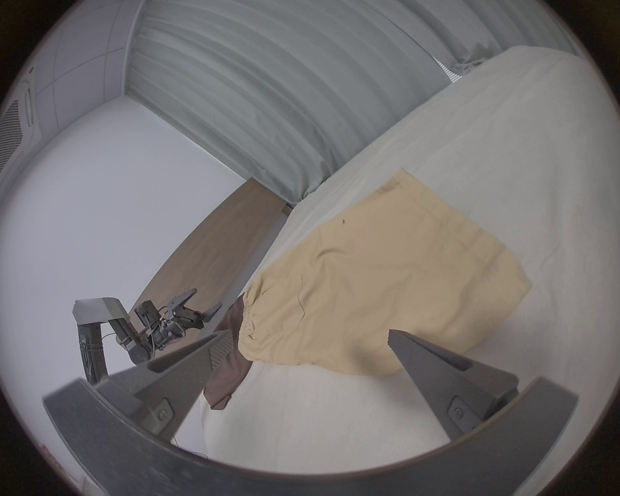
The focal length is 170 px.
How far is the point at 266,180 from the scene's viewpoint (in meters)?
1.337

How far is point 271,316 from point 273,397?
0.507 feet

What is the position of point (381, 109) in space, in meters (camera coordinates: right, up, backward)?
(0.406, 0.780, -0.726)

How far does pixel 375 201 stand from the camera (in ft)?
0.860

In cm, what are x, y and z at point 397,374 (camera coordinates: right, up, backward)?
(8.4, -11.9, -12.4)

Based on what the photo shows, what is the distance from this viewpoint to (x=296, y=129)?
950 mm

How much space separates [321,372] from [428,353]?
19.4cm

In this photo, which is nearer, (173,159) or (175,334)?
(175,334)

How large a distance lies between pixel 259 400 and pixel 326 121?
1.261 m

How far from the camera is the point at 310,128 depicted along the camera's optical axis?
964 mm

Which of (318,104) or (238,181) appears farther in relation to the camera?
(238,181)

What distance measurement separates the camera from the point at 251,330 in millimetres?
350

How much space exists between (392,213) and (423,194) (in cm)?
5.3

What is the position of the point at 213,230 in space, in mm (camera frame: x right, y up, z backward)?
(-636, 118, -1018)

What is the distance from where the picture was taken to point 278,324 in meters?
0.300

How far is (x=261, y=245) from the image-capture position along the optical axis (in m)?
1.196

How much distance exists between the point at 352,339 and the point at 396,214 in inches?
7.02

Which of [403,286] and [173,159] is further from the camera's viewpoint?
[173,159]

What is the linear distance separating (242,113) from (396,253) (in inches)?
53.89

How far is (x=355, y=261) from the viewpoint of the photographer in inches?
9.56

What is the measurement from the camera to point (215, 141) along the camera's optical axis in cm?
113.5

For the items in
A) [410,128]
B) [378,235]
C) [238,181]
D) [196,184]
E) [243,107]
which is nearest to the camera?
[378,235]

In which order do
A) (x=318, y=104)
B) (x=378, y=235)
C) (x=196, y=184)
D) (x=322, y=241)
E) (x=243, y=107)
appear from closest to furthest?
(x=378, y=235) → (x=322, y=241) → (x=318, y=104) → (x=243, y=107) → (x=196, y=184)
